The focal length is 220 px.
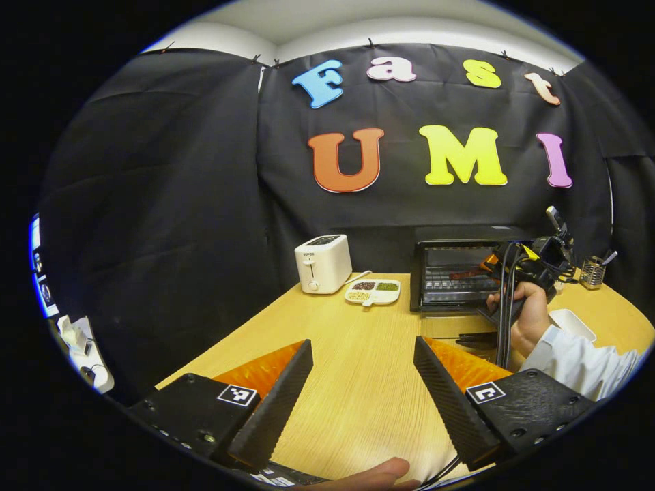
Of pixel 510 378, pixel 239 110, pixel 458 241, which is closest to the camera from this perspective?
pixel 510 378

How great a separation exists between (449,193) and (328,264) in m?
0.507

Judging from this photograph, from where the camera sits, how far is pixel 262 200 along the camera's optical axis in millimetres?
835

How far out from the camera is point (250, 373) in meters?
0.095

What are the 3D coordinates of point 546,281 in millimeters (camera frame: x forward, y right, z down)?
(165, 271, 53)

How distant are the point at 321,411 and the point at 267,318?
32.5 centimetres

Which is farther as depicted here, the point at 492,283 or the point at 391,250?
the point at 391,250

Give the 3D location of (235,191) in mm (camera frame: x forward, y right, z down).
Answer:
(727, -341, -218)

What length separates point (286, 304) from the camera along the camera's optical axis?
579mm

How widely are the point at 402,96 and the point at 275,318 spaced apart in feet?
3.200

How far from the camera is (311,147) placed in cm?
77.6

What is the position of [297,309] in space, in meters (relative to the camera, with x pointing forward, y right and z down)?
(0.545, -0.083, 0.187)

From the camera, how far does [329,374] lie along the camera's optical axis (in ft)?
0.965

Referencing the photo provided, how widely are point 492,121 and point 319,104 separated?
2.361 feet

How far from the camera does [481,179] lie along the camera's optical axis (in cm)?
61.1

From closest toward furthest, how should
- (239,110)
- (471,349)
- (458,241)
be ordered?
1. (471,349)
2. (458,241)
3. (239,110)

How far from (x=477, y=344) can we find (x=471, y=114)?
0.903m

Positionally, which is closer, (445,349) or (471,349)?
(445,349)

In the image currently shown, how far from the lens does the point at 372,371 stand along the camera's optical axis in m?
0.287

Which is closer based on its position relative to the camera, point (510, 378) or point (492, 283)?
point (510, 378)

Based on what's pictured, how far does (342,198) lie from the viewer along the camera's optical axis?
30.95 inches

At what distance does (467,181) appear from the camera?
0.636 metres

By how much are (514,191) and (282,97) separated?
1.051 meters
